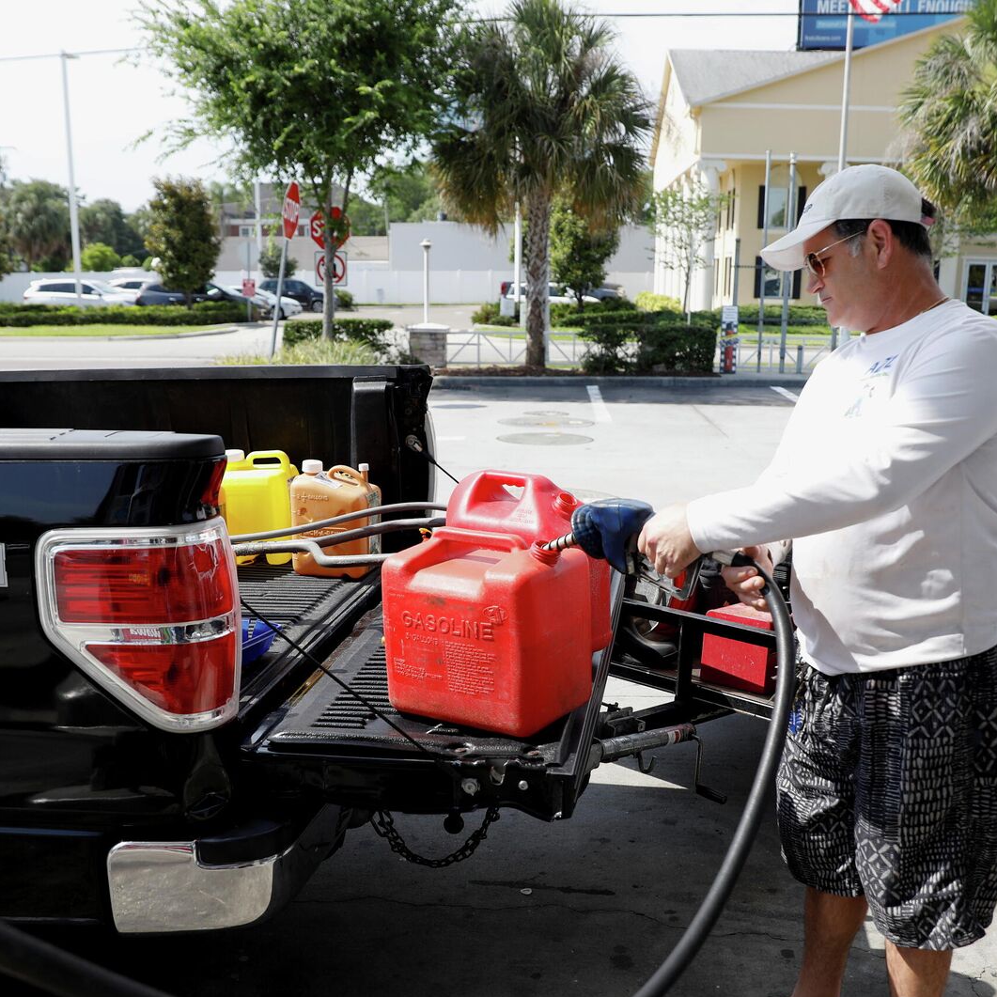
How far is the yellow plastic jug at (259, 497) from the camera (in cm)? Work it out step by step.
Edges: (259, 450), (259, 531)
Real size ≈ 28.5 cm
Size in the image = 531 − 450 = 81 px
Focal length ≈ 1130 px
Distance = focal length × real size / size in the image = 1130 × 28.5 / 81 = 397.6 cm
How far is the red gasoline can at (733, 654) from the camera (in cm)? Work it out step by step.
Edges: (740, 603), (740, 690)
Real size ≈ 28.4 cm
Size in the image = 690 − 603 = 87 px
Distance = focal length × real size / size in the image = 1130 × 28.4 / 87 = 368.9 cm
